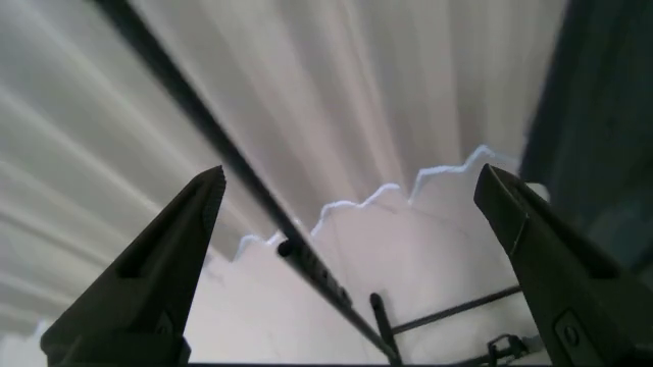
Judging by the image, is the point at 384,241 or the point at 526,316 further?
the point at 384,241

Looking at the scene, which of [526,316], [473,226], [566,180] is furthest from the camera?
[473,226]

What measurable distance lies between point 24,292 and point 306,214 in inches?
44.89

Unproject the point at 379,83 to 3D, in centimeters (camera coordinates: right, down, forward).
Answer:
(15.5, -29.2, 94.0)

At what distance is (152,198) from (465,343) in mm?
1037

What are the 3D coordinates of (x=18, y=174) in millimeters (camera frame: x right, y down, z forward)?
(-825, -30, 882)

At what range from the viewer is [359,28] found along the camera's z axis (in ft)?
2.686

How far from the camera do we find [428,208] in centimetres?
122.3

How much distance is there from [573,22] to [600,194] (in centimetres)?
23.1

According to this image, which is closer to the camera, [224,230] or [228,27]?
[228,27]

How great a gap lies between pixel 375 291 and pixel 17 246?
1.192 m

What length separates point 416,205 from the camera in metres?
1.247

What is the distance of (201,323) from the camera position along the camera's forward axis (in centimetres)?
122.7

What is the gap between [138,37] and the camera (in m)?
0.223

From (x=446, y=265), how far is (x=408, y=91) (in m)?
0.569

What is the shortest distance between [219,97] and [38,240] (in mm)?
809

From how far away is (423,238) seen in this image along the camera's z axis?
1.160m

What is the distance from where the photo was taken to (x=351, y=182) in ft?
4.102

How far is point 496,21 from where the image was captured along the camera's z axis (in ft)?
2.881

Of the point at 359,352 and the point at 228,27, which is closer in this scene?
the point at 228,27

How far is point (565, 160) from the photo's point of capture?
45.1 cm

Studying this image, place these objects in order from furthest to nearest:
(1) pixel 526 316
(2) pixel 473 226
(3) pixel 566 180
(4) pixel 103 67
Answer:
(2) pixel 473 226 > (1) pixel 526 316 > (4) pixel 103 67 > (3) pixel 566 180

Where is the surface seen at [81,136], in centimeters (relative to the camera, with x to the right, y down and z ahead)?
(-63.3, -12.9, 85.2)
